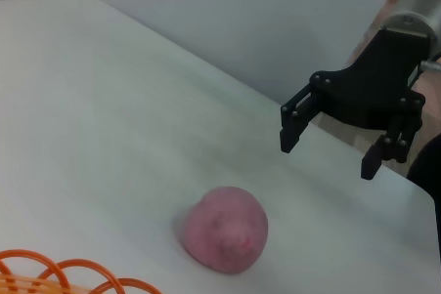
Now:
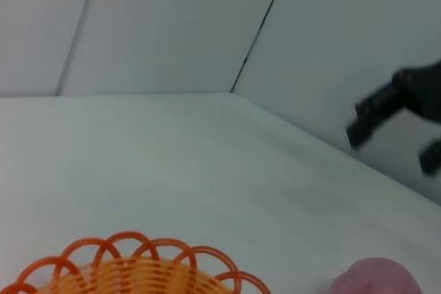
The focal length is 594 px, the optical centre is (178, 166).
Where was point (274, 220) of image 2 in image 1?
[131, 145]
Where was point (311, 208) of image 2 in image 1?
[168, 127]
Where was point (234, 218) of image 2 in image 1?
[90, 148]
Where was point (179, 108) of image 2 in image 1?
[27, 17]
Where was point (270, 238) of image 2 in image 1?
[127, 167]
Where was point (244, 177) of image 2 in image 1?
[101, 97]
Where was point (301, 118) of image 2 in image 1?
[159, 22]
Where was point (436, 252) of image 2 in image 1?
[282, 161]
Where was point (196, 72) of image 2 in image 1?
out of view
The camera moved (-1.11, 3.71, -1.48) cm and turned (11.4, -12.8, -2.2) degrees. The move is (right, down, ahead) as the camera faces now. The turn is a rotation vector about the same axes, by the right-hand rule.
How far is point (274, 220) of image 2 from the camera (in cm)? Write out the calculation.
Same point in image 1: (131, 145)
Lens distortion: small
Corrected for the turn = (131, 145) rotated by (-11.4, 12.8, 2.2) degrees = (264, 266)
Parallax in y = 266 - 220 = 46 px
Pixels from centre = 266 - 166 = 100 px
Depth = (focal length · move down - pixels from centre · move ahead) / parallax = (594 · 3.71 - 100 · (-1.48)) / 46 = (2203.74 - (-148)) / 46 = 2351.74 / 46 = 51.1 cm
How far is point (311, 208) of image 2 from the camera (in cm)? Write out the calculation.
Same point in image 1: (168, 127)
Lens distortion: small
Corrected for the turn = (168, 127) rotated by (-11.4, 12.8, 2.2) degrees = (303, 249)
Parallax in y = 249 - 208 = 41 px
Pixels from centre = 249 - 166 = 83 px
Depth = (focal length · move down - pixels from centre · move ahead) / parallax = (594 · 3.71 - 83 · (-1.48)) / 41 = (2203.74 - (-122.84)) / 41 = 2326.58 / 41 = 56.7 cm
